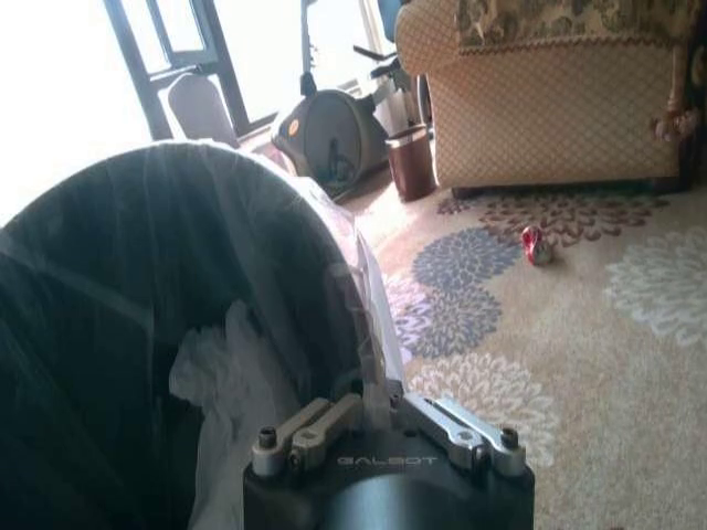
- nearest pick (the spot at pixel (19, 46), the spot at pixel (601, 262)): spot at pixel (601, 262)
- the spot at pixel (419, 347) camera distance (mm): 915
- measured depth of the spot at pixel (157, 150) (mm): 199
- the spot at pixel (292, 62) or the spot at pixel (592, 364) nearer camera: spot at pixel (592, 364)
